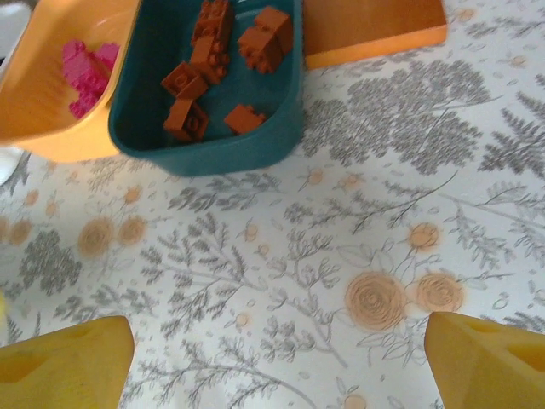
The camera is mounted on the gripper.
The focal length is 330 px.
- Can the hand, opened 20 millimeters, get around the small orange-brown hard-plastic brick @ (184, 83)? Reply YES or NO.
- NO
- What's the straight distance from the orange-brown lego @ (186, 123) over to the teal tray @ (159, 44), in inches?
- Somewhere around 4.2 inches.
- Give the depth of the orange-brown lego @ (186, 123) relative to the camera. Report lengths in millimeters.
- Depth: 299 millimeters.
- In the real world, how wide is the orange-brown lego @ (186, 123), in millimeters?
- I'd say 37 millimeters.
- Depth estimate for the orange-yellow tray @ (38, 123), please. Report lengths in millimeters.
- It's about 373 millimeters away.
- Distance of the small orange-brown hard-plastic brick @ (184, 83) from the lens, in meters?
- It's roughly 0.326 meters from the lens.
